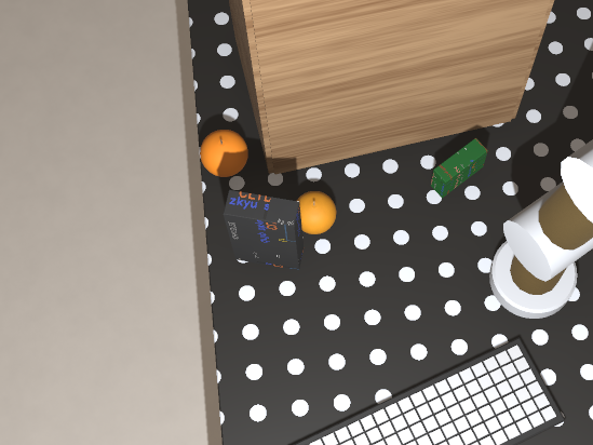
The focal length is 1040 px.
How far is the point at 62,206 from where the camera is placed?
99.65 inches

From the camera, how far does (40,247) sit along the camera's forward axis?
249.4cm

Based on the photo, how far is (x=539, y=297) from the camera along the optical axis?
1.448 meters

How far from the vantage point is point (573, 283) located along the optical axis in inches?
57.22

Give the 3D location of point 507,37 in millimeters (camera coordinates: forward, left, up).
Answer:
(1349, -276, 243)

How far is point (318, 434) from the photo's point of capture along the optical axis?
4.628 ft

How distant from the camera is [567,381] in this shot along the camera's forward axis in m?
1.437

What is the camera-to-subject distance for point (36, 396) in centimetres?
236.0

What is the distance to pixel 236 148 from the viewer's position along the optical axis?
1.525m

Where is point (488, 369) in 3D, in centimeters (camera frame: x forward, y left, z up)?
(143.1, -26.6, -20.4)

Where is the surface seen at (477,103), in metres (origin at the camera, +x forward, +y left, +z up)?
(1.508, -0.265, 0.174)

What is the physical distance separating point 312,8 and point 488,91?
0.394 metres

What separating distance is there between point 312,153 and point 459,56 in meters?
0.282

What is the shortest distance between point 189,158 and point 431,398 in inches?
50.92

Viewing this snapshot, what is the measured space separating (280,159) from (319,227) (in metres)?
0.120

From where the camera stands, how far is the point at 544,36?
1646mm
